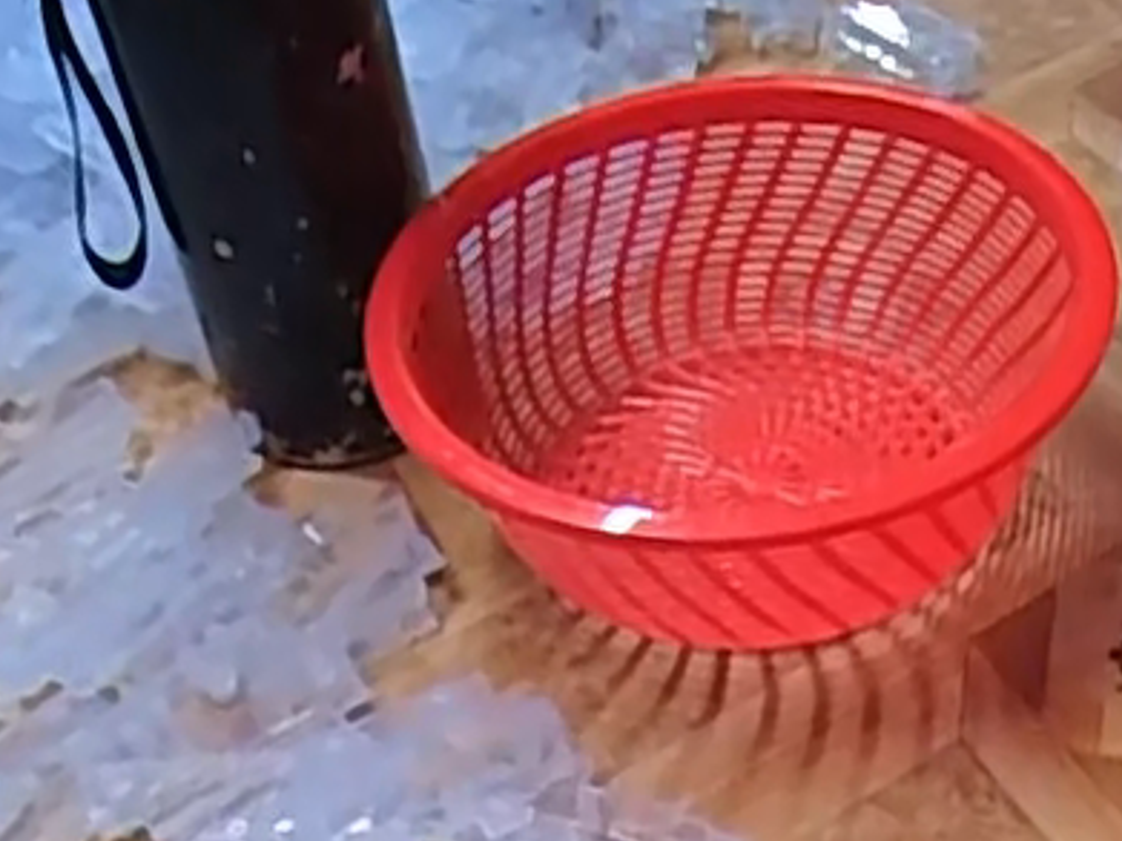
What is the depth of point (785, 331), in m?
0.44
